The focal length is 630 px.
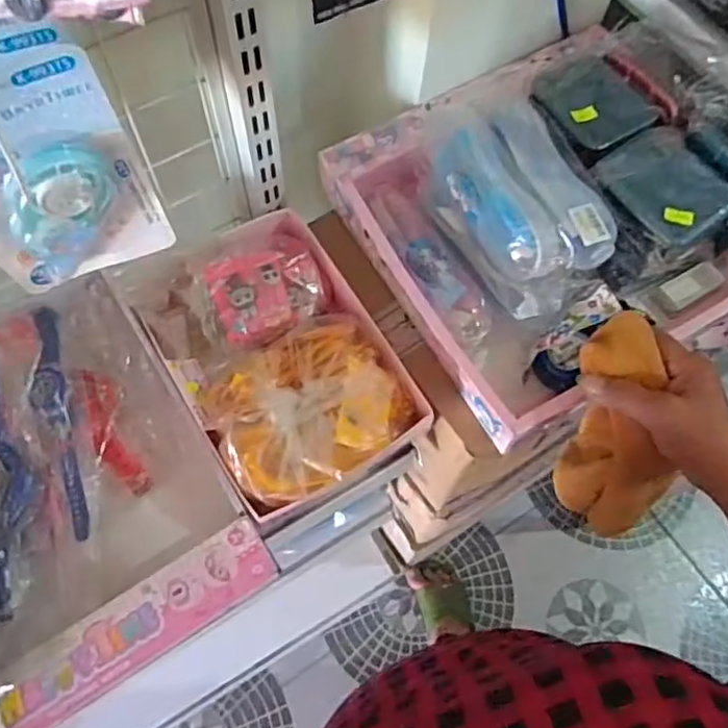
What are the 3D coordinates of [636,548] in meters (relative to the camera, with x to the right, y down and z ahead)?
(0.542, 0.367, 1.261)

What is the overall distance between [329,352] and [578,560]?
0.945 m

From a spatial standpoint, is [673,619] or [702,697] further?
[673,619]

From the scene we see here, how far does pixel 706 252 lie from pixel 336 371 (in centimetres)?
34.8

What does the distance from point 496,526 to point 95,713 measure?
2.625 feet

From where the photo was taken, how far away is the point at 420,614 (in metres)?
1.199

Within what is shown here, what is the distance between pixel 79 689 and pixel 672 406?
44.3cm

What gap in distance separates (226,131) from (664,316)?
16.52 inches

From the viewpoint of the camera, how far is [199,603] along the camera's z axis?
0.456 m

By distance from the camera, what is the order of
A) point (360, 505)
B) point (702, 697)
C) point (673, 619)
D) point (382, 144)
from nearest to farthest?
point (702, 697) < point (382, 144) < point (360, 505) < point (673, 619)

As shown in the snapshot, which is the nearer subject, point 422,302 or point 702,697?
point 702,697

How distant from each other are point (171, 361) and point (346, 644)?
85.6 cm

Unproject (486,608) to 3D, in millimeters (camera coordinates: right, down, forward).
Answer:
(237, 473, 1221)

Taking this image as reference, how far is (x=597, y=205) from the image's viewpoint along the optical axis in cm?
51.0

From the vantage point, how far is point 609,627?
1214mm

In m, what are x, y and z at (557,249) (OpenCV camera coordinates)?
(0.151, -0.089, 0.495)

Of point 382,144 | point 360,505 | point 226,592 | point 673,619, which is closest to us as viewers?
point 226,592

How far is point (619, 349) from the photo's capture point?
45.0 cm

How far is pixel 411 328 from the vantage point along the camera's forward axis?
57.0cm

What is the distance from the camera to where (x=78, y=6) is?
0.251 meters

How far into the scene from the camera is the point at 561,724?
0.240 m

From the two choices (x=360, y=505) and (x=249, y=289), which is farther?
(x=360, y=505)

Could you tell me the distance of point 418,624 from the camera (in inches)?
46.99
